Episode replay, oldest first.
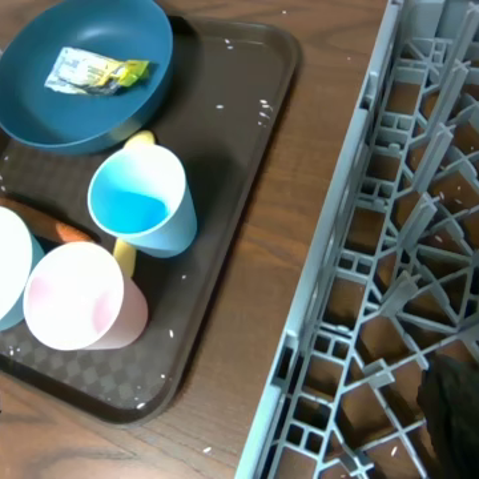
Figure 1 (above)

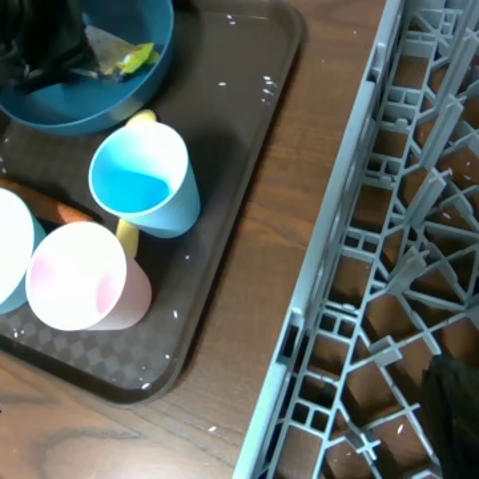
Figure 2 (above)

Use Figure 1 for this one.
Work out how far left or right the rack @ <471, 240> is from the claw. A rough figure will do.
With respect to the gripper tips, the lateral displacement of the rack @ <471, 240> is 21 centimeters to the right.
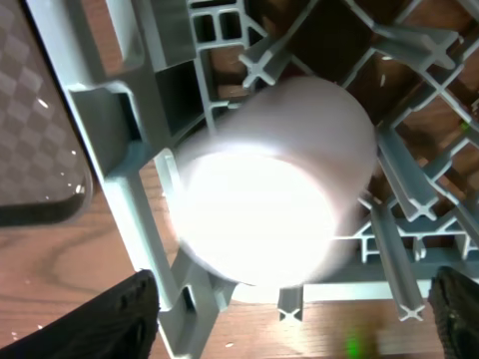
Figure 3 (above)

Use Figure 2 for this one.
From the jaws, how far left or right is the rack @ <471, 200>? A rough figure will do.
Lining my fingers up with the rack @ <471, 200> takes a sideways move of 21 centimeters to the right.
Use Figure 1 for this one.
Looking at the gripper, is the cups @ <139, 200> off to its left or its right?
The lateral correction needed for the cups @ <139, 200> is to the left.
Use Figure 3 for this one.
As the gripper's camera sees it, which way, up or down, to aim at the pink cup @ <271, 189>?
To face the pink cup @ <271, 189> head-on, the arm should shift in its camera frame up.
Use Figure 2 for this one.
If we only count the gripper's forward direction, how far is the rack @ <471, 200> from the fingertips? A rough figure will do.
Only counting the approach direction, the rack @ <471, 200> is forward of the fingertip plane by 24 centimeters.
